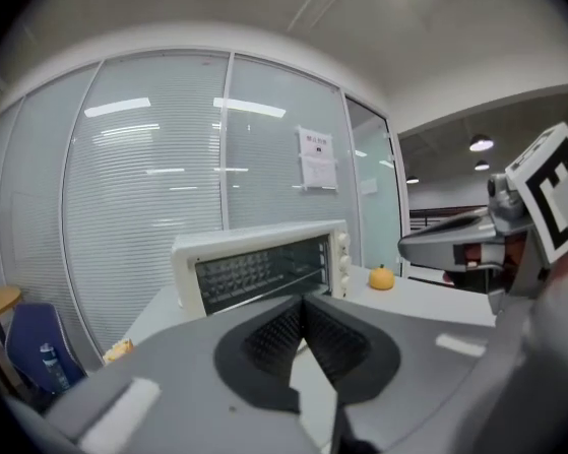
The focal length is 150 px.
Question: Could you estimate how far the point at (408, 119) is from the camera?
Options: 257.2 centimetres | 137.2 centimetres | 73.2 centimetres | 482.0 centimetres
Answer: 137.2 centimetres

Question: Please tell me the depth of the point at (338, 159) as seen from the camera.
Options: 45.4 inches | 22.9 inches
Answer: 45.4 inches

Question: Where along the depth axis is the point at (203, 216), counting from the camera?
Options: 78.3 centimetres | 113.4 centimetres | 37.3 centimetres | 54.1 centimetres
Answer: 78.3 centimetres

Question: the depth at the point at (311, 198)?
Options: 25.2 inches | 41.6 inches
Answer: 41.6 inches

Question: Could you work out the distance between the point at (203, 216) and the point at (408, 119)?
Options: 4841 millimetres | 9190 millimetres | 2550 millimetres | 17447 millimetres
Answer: 2550 millimetres

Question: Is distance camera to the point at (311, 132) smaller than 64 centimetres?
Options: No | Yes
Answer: No

